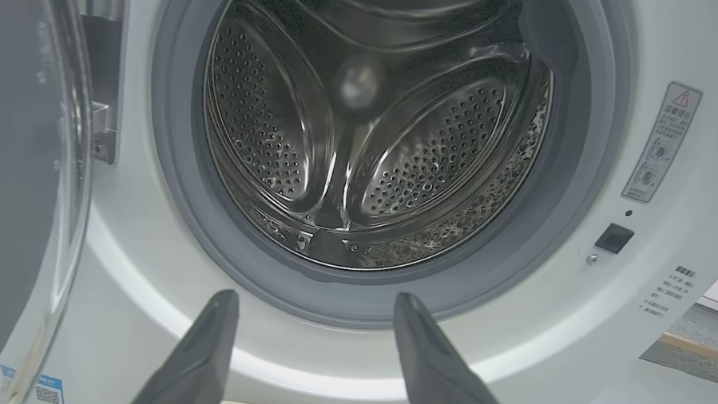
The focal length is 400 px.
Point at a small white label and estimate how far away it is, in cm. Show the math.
Location: (681, 100)
Edges: (638, 200), (687, 87)
Apparent size = √((687 − 638)² + (200 − 87)²) = 123 px
Real size ≈ 7.9 cm
Distance from the camera = focal length × real size ÷ apparent size = 400 × 7.9 ÷ 123 = 25.7 cm
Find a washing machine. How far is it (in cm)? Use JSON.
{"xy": [589, 172], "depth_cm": 27.4}
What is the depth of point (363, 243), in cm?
68.0
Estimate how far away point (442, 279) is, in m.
0.360
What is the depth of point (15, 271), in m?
0.222
